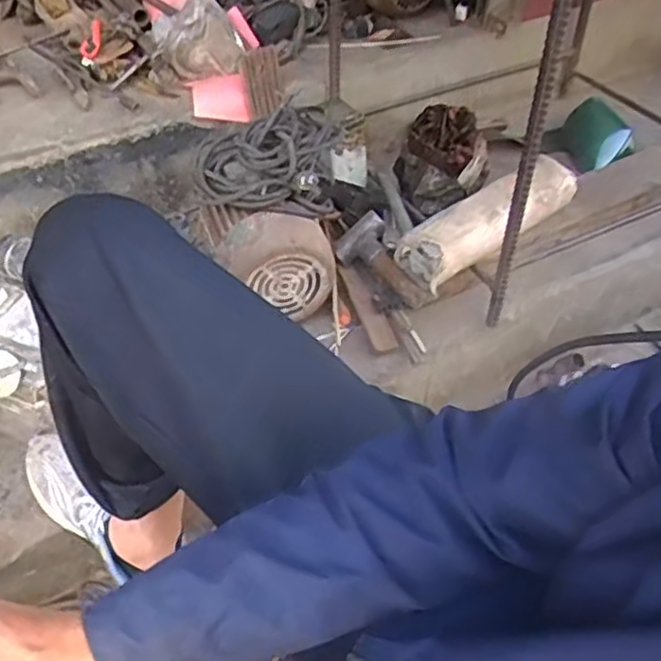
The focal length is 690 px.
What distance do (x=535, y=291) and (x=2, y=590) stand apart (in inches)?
35.03

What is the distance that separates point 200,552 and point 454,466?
0.15 m

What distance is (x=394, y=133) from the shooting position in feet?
4.84

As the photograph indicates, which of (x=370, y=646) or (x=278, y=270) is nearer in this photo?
(x=370, y=646)

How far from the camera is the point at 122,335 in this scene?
0.49m

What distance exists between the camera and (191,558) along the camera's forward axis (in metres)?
0.39

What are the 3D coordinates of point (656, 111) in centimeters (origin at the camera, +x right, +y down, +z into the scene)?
(70.8, -47.6, 149.8)

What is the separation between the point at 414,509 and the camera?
0.38 m

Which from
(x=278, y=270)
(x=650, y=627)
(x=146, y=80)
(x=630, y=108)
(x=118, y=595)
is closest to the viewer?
(x=650, y=627)

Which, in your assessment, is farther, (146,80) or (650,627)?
(146,80)

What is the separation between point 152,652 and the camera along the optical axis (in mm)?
358

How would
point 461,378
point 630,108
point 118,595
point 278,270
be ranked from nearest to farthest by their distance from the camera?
1. point 118,595
2. point 278,270
3. point 461,378
4. point 630,108

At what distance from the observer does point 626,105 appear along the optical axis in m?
1.52

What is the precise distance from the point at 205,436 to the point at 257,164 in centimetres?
56.5

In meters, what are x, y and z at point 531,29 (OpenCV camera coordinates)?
(0.413, -0.617, 1.417)

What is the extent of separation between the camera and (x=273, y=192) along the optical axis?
98.6 cm

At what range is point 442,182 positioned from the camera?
3.692 ft

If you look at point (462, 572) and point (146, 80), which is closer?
point (462, 572)

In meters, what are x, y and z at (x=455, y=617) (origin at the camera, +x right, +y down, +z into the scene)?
(0.070, 0.161, 0.387)

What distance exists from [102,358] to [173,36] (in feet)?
3.21

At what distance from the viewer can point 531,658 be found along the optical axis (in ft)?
0.92

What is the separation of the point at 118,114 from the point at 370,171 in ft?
1.51

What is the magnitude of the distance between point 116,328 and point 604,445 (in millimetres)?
334
